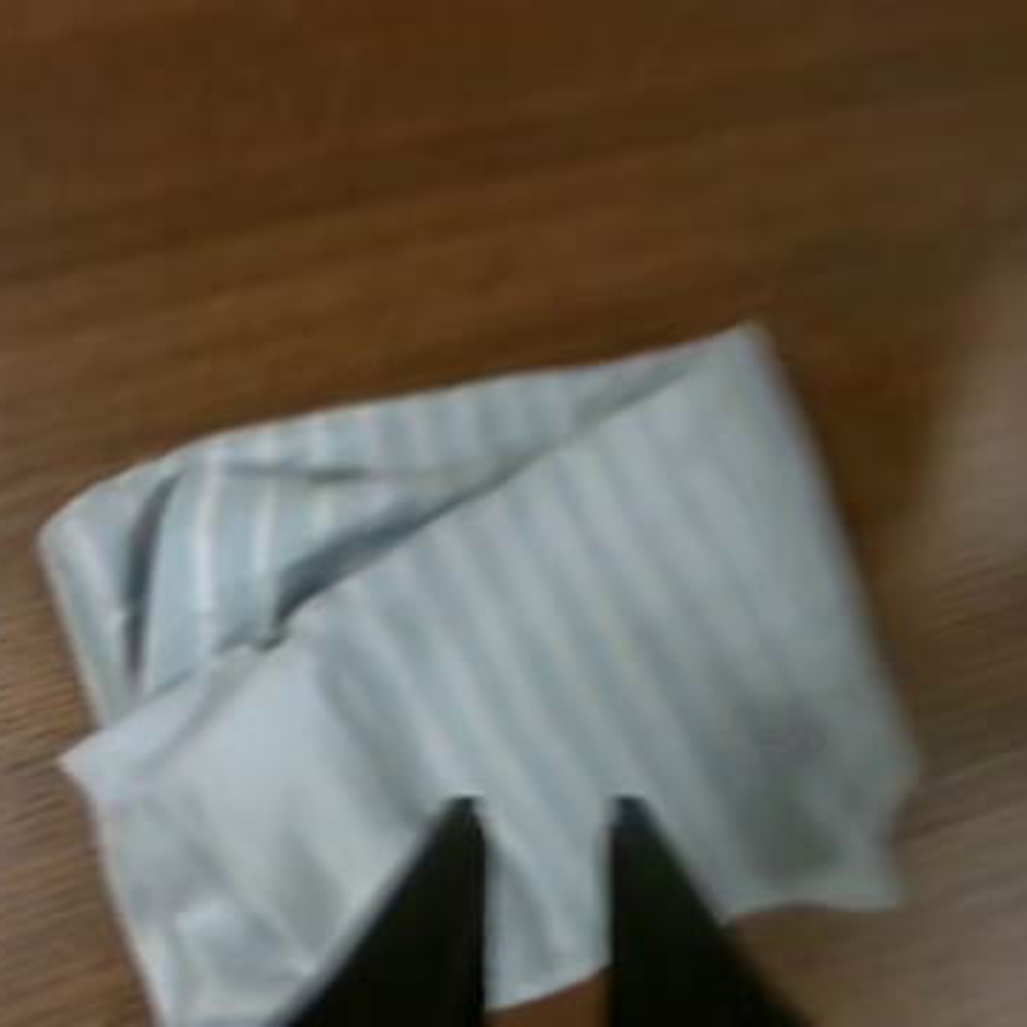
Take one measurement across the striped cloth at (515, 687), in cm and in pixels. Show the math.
Real span ≈ 17.2 cm
Edges: (75, 778), (863, 616)
Span in pixels = √((863 - 75)² + (778 - 616)²) = 804 px
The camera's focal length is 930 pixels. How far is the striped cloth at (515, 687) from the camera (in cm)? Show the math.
Depth = focal length · real span / span in pixels = 930 · 17.2 / 804 = 19.9 cm
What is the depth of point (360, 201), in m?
0.20
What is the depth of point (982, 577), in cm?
22.0
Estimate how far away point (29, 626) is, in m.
0.19
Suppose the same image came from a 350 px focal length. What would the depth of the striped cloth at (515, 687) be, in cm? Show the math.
Depth = focal length · real span / span in pixels = 350 · 17.2 / 804 = 7.5 cm
